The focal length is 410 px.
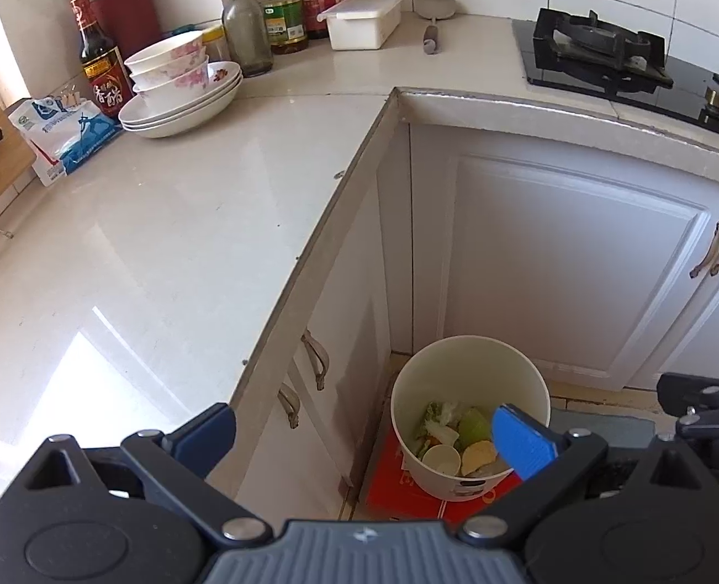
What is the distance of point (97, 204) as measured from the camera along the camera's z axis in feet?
1.29

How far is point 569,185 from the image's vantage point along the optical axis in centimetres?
56.1

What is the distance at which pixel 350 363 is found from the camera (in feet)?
2.21

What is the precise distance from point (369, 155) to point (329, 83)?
18.2 centimetres

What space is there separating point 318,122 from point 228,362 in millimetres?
304

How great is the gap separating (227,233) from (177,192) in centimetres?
10.7

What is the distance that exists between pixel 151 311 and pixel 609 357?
36.83 inches

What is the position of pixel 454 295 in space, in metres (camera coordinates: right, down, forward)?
(0.197, 0.006, 0.845)

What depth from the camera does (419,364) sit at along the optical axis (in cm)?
65.3

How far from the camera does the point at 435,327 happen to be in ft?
3.12

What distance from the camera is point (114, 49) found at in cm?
48.3

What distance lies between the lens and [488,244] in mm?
712

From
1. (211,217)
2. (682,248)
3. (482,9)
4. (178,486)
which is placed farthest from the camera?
(482,9)

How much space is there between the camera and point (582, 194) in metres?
0.56

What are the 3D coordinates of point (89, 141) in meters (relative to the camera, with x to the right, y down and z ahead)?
(-0.397, -0.227, 0.482)

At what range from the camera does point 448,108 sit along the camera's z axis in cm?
48.9

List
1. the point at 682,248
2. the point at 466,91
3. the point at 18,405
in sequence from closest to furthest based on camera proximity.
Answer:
the point at 18,405 < the point at 466,91 < the point at 682,248

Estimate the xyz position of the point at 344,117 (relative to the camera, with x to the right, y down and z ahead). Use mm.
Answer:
(-17, -197, 435)

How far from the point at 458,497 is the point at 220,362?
1.871 feet

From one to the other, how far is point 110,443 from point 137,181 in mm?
313

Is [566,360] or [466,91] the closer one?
[466,91]
